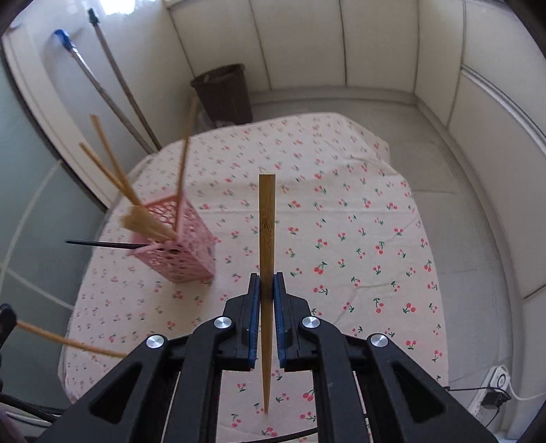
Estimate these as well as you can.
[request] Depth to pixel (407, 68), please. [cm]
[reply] 76.1 cm, roughly.
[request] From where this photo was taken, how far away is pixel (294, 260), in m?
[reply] 0.278 m or so.
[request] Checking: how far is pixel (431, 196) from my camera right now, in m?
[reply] It's 0.595 m away.
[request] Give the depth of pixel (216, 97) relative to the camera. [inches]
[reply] Roughly 32.1 in.
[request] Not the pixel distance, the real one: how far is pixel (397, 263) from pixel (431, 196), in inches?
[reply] Estimated: 20.8 in.
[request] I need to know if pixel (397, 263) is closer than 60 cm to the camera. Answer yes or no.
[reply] yes
